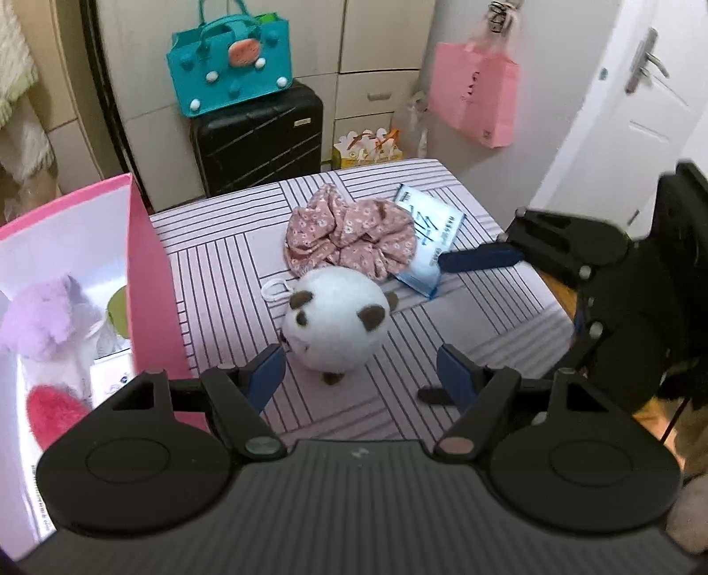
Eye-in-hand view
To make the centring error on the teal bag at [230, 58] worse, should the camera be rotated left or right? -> right
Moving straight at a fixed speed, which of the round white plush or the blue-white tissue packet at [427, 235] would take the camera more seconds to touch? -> the blue-white tissue packet
